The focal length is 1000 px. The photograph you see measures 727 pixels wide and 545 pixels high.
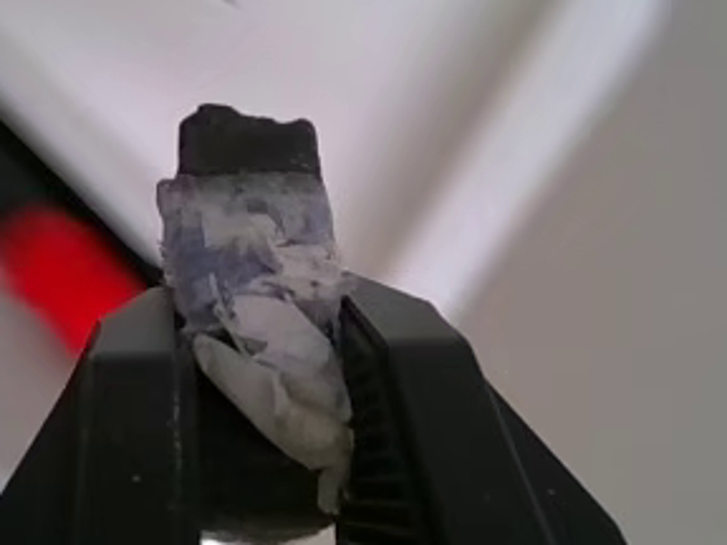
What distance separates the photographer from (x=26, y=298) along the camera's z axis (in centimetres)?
19.1

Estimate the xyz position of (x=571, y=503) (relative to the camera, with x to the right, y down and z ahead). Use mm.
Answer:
(13, 15, 71)

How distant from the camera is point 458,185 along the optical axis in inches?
6.88

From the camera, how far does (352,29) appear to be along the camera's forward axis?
0.607 feet

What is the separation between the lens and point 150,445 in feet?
0.223

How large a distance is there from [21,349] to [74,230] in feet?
0.084

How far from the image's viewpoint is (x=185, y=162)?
0.333 ft

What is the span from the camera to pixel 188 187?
98 millimetres

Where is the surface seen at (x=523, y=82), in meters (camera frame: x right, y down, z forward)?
(0.025, -0.031, 0.167)

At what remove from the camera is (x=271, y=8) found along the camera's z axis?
193 mm

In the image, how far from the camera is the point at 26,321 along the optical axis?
0.629 ft

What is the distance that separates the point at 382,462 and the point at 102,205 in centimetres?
14.1

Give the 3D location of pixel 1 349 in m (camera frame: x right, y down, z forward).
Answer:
(-0.070, 0.015, 0.187)

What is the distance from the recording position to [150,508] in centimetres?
6.4
